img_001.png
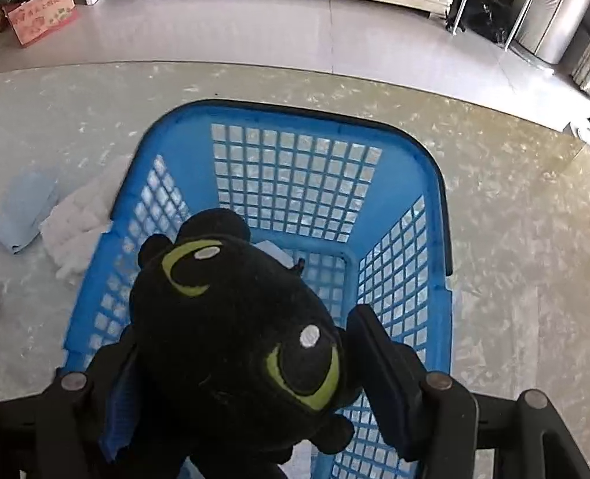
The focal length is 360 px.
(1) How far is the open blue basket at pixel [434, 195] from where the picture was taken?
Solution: roughly 18 cm
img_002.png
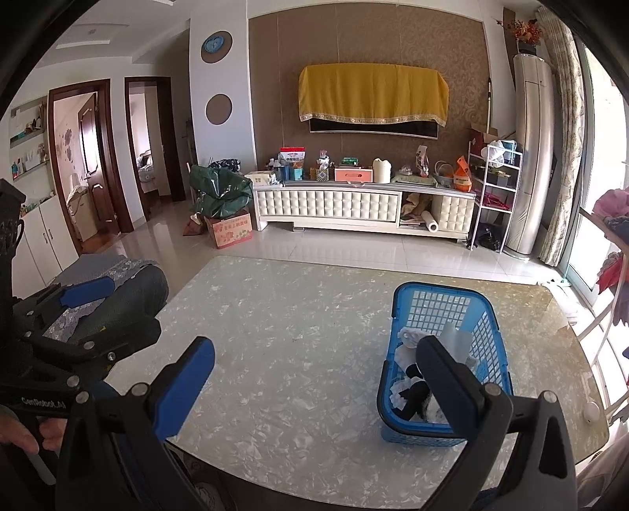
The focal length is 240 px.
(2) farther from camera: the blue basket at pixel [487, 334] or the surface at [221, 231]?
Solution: the surface at [221, 231]
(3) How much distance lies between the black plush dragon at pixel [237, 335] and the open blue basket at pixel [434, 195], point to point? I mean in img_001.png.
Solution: roughly 15 cm
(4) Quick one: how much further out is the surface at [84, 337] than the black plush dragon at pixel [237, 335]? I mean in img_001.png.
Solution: roughly 6 cm
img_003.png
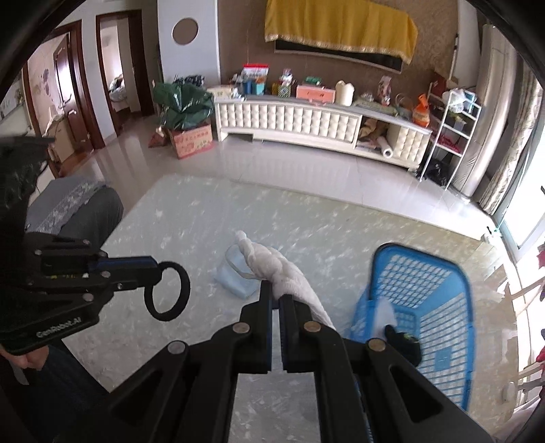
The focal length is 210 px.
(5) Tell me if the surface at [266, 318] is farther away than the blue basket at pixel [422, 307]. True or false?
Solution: false
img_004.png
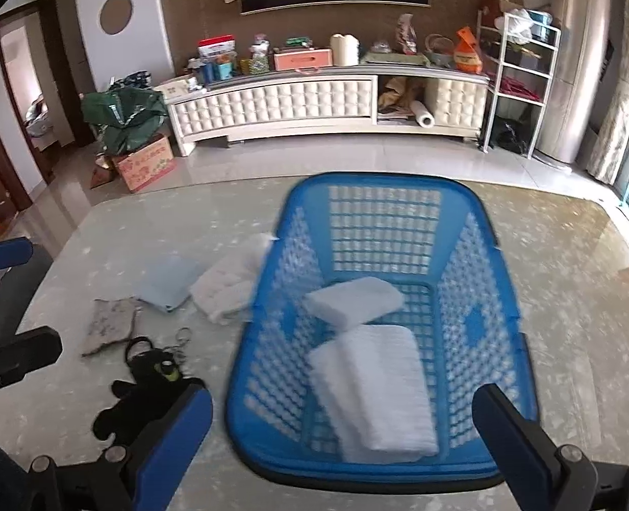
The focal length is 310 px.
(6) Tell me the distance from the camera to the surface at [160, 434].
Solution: roughly 7 cm
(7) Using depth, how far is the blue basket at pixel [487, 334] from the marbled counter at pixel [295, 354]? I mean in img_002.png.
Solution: roughly 34 cm
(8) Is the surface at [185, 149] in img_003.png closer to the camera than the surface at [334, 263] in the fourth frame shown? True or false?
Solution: false
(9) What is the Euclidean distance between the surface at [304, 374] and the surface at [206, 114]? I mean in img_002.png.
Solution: roughly 233 cm
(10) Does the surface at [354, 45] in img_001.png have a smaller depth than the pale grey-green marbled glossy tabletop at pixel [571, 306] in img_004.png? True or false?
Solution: false
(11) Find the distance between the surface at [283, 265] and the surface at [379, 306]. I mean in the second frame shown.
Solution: roughly 30 cm
